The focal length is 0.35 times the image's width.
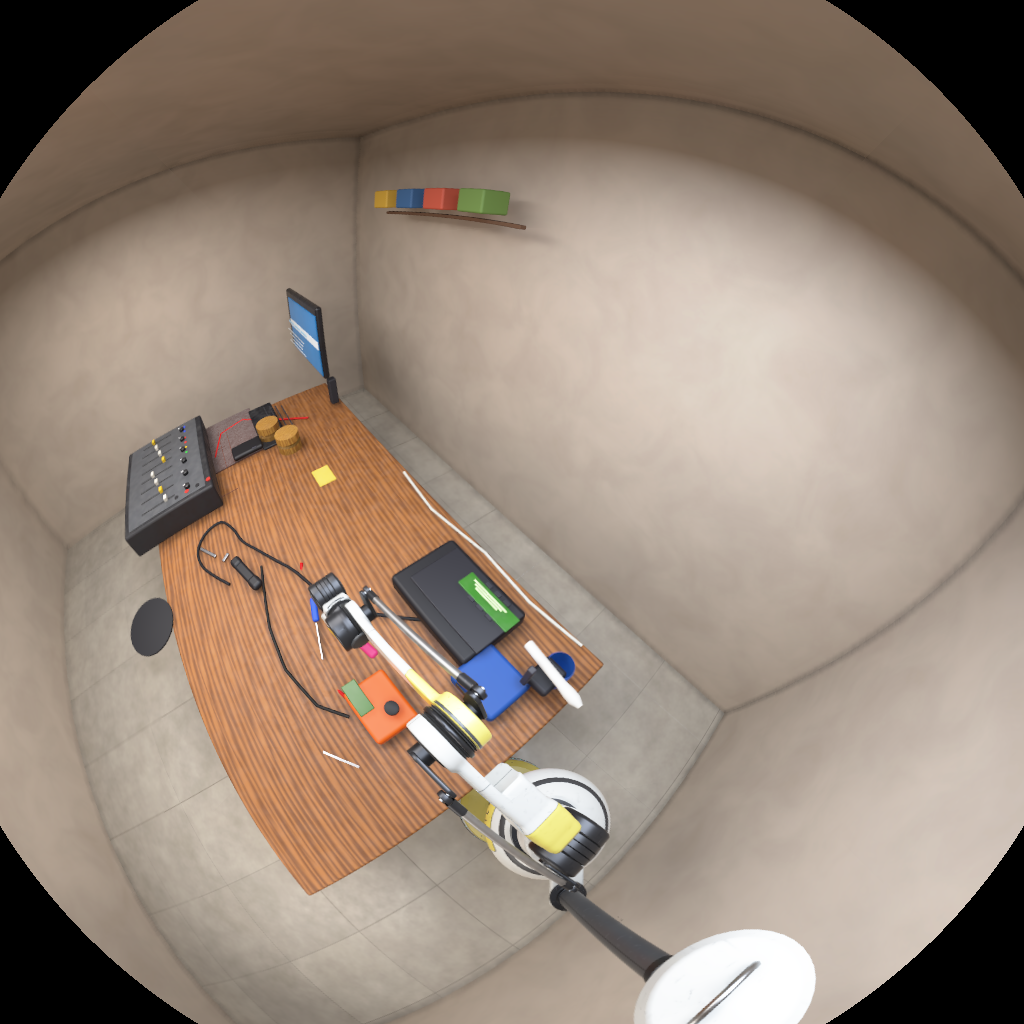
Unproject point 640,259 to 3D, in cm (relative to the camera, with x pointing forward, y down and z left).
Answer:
(111.6, -98.8, -50.3)

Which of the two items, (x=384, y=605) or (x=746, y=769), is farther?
(x=746, y=769)

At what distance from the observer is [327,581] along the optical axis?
27.89 inches

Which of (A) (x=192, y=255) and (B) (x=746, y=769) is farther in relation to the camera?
(A) (x=192, y=255)

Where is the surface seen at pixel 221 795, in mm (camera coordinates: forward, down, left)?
(1088, 1573, 1612)

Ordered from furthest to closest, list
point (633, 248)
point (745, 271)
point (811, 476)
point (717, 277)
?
point (633, 248) > point (811, 476) > point (717, 277) > point (745, 271)

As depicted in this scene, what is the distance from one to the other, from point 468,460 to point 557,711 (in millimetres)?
1990

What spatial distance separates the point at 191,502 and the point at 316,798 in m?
1.49

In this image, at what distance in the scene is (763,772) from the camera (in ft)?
3.34

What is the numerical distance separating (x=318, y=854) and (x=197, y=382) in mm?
3450

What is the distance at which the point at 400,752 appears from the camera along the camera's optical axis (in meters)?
1.00

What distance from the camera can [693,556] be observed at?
5.311 ft

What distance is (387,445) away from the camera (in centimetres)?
308.0

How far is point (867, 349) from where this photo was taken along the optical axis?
0.67 meters

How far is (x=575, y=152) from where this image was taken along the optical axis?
97.6 centimetres

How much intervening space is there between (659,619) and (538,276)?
6.566ft

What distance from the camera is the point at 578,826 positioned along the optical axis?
0.47m

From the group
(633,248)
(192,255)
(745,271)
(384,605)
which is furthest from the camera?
(192,255)

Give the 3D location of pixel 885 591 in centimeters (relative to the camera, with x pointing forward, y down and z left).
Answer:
(87.6, 32.1, -151.0)

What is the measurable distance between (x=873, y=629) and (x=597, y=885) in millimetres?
1836

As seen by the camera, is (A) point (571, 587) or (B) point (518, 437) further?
(A) point (571, 587)

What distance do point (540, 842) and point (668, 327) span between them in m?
1.59

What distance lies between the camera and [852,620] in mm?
1033
